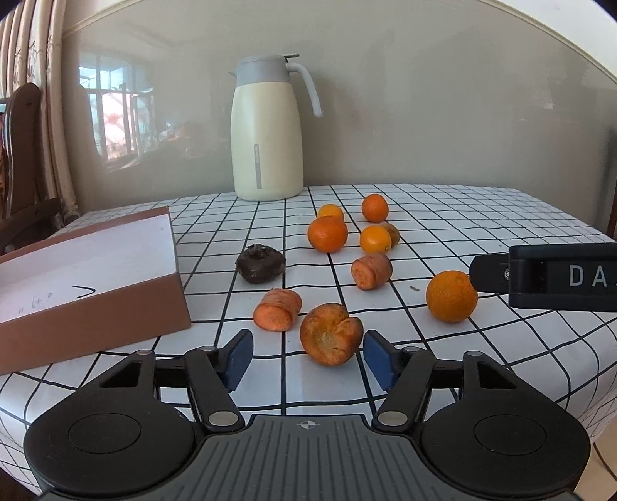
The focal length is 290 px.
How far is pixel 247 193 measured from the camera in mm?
488

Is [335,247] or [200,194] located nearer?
[335,247]

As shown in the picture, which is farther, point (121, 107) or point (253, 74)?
point (121, 107)

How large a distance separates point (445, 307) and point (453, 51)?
0.66m

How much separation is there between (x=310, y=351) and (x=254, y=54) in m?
0.60

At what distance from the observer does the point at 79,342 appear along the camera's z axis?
6.08 inches

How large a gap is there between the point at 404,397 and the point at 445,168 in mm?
673

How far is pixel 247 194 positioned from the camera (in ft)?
1.60

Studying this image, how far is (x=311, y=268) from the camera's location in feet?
0.90

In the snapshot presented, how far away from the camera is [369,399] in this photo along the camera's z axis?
0.14 metres

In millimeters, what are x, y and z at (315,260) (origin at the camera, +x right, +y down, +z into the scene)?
(7, -6, 286)

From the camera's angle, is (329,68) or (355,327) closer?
(355,327)

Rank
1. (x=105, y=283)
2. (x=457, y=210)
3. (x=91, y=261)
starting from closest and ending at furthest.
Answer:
(x=105, y=283)
(x=91, y=261)
(x=457, y=210)

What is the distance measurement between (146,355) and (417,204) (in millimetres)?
459

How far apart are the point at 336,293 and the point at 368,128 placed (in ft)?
1.55

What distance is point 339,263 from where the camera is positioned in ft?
0.92

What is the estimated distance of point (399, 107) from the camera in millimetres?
545

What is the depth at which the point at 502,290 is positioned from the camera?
11.1 cm

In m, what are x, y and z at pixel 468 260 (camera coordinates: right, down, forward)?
(0.171, -0.006, 0.274)

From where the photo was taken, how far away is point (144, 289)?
0.17 m

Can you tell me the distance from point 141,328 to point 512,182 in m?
0.86

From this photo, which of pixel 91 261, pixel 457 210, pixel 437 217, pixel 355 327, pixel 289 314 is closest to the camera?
pixel 355 327

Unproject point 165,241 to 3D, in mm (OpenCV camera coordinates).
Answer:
(-187, -33, 344)
